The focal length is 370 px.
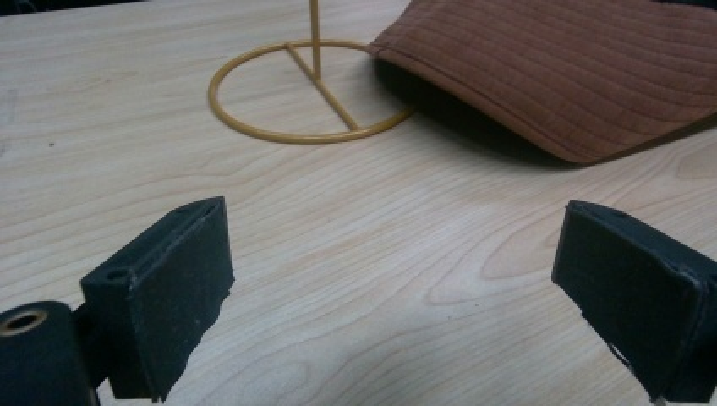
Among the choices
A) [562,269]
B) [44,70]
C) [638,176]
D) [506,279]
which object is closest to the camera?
[562,269]

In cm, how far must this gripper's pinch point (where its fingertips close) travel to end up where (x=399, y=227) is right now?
6.6

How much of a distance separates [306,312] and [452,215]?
0.283 ft

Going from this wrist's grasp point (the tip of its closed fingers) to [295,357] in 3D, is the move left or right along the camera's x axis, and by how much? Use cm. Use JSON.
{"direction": "left", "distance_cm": 3.3}

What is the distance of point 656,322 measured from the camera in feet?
0.218

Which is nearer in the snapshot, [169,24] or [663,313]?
[663,313]

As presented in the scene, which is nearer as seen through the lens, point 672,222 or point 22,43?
point 672,222

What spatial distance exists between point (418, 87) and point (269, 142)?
0.415 feet

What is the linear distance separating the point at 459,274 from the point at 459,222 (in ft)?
0.104

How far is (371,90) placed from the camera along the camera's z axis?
0.909 feet

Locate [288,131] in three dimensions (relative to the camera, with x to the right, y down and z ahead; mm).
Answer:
(-45, -47, 237)

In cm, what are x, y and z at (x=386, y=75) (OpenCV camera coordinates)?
(2.2, -10.4, 29.6)

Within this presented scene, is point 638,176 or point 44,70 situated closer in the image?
point 638,176

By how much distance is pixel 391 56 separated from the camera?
22.9cm

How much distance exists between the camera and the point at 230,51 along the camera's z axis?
327mm

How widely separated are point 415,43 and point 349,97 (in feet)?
0.210

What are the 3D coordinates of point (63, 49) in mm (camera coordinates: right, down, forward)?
(-264, -137, 325)

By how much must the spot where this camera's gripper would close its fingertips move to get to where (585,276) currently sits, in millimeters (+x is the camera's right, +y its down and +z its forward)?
(43, 9, -29)

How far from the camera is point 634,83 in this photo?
209 mm

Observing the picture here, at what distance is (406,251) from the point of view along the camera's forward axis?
168 mm

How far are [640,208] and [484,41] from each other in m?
0.125

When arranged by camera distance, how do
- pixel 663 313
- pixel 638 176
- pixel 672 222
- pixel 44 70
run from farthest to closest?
pixel 44 70, pixel 638 176, pixel 672 222, pixel 663 313

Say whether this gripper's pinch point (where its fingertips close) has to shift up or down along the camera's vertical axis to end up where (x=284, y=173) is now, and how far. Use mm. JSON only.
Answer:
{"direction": "up", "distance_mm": 24}

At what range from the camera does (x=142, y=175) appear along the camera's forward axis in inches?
8.03

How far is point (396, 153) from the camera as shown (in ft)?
0.728

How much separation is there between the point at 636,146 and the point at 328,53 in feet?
0.801

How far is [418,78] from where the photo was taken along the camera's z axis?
29.4cm
